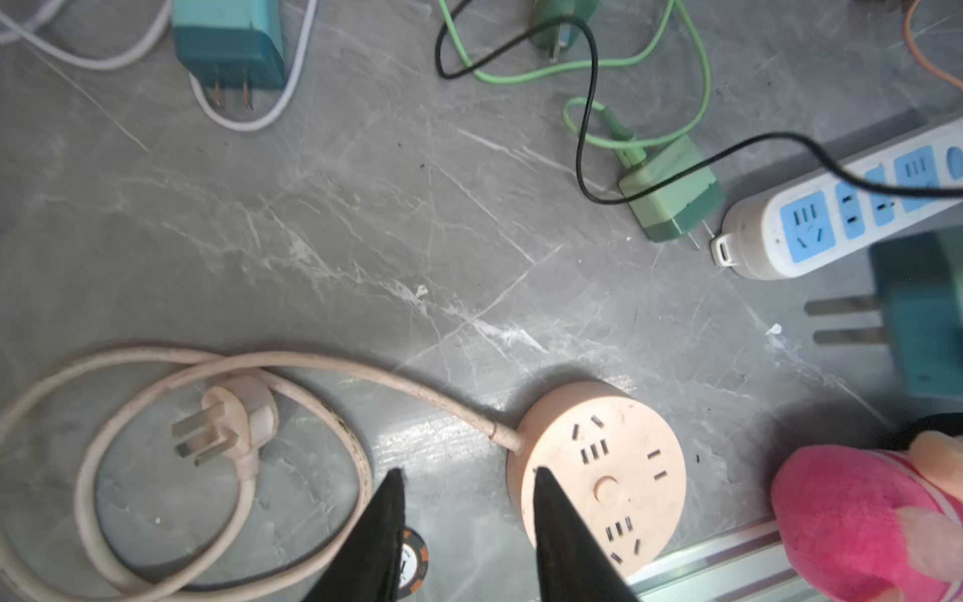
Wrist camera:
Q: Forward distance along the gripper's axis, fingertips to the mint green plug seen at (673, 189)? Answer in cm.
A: 13.6
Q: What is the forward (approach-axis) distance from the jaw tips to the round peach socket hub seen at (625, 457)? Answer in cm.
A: 6.9
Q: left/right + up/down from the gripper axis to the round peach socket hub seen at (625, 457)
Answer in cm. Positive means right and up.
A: +8.7, -7.5
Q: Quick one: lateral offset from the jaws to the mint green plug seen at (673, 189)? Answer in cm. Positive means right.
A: +11.6
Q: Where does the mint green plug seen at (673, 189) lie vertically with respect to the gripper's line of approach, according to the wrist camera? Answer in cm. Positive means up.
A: +5.1
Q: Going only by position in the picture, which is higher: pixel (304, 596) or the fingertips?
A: the fingertips
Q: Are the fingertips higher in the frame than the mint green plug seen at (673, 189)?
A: no
